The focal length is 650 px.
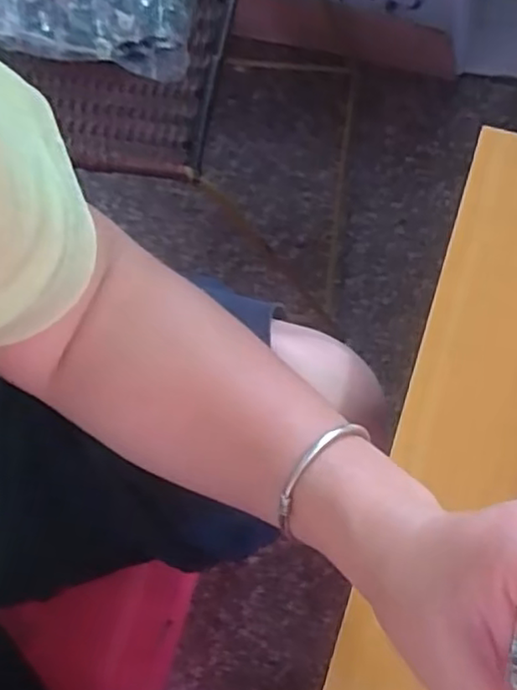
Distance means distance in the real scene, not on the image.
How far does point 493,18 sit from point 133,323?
960mm

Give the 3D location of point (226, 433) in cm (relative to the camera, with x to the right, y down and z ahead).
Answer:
(-1.1, 3.9, 27.4)

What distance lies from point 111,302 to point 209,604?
57.7 cm

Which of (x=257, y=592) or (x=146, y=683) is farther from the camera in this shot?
(x=257, y=592)

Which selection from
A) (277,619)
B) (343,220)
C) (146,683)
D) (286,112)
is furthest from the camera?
(286,112)

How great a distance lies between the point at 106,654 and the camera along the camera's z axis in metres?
0.500

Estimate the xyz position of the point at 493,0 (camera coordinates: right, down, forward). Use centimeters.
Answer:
(36.4, -51.0, 101.8)

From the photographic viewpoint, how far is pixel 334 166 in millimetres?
978

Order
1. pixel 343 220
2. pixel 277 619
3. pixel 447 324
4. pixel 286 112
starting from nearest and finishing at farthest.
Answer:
pixel 447 324 < pixel 277 619 < pixel 343 220 < pixel 286 112

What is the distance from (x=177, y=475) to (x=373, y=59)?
2.903ft

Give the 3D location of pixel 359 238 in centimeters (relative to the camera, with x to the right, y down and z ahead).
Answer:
(14.8, -14.1, 93.1)

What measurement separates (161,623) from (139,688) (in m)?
0.050

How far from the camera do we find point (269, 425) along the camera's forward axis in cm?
26.3

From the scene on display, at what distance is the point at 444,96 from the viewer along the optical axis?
1.004 m

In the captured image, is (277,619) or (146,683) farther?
(277,619)

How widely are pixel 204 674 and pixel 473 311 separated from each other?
2.028 ft

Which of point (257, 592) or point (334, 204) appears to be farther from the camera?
point (334, 204)

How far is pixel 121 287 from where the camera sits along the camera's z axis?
1.042 feet

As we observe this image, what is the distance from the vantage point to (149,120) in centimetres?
67.8

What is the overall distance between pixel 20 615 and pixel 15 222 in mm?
349

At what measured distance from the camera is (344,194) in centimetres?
95.5

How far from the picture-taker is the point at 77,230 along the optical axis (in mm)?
304

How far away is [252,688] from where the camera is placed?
72.2cm
